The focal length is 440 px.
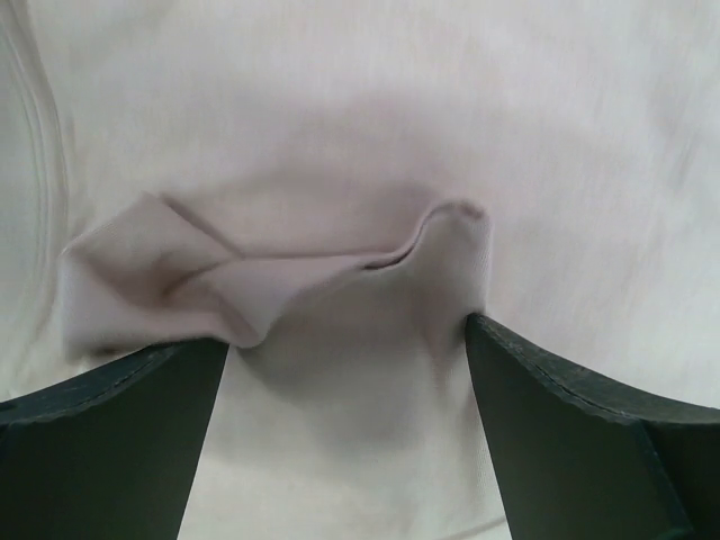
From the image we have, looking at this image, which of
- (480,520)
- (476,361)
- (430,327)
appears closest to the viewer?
(476,361)

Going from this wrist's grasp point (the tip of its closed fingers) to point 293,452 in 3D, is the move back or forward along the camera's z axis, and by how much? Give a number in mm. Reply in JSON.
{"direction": "forward", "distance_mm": 30}

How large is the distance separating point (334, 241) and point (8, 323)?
0.125 m

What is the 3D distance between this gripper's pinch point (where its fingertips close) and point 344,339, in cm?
1.7

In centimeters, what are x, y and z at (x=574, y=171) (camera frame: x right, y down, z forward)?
(7.5, -3.7, 15.4)

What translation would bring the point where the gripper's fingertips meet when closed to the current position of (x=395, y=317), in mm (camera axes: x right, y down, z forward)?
(18, -1, 13)

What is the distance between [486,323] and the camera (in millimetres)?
135

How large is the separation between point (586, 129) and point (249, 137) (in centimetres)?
11.6

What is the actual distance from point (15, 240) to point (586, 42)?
20.7cm

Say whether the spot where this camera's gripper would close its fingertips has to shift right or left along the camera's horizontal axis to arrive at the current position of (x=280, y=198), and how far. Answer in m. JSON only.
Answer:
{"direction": "left", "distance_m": 0.023}

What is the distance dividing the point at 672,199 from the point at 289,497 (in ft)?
0.623

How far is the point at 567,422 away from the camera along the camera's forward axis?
7.9cm

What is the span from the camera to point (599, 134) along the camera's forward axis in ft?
0.497

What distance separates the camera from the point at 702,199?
0.159 meters

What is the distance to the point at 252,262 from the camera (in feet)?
0.509

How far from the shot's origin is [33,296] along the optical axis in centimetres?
15.9

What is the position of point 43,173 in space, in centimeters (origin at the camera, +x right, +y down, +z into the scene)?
(-10.9, -3.5, 14.8)

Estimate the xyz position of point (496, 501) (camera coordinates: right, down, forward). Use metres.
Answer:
(0.058, 0.098, 0.190)

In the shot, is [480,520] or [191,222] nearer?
[191,222]

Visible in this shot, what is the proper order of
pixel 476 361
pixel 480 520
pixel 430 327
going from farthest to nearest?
pixel 480 520, pixel 430 327, pixel 476 361

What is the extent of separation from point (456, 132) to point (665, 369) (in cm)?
12.8

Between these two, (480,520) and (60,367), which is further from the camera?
(480,520)

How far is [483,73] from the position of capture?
0.476 ft

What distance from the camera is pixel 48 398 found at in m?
0.080

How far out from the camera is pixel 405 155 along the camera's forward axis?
0.495 feet

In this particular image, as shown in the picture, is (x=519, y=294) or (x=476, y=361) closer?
(x=476, y=361)
